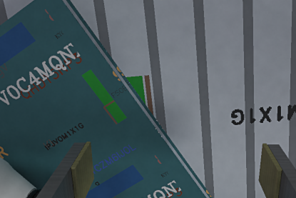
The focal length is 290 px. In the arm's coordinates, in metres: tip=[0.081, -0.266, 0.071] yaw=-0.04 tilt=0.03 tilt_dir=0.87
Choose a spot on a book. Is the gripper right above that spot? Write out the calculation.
Book: at (81, 98)
Spot straight below the gripper: (175, 132)
Error right in the picture ≈ -0.050 m
Error up in the picture ≈ 0.026 m
Picture right, in the arm's axes = (cos(yaw), sin(yaw)) = (cos(-0.04), sin(-0.04)) = (0.999, -0.040)
Picture up, in the arm's axes = (-sin(yaw), cos(yaw)) = (0.040, 0.999)
Move = error right × picture right + error up × picture up = -0.050 × (0.999, -0.040) + 0.026 × (0.040, 0.999) = (-0.049, 0.028) m
New position = tip + move = (0.081, -0.266) + (-0.049, 0.028) = (0.032, -0.238) m
Length of the move = √((-0.049)² + 0.028²) = 0.056 m
Lined up (within 0.02 m)? 0.056 ≥ 0.02, so no
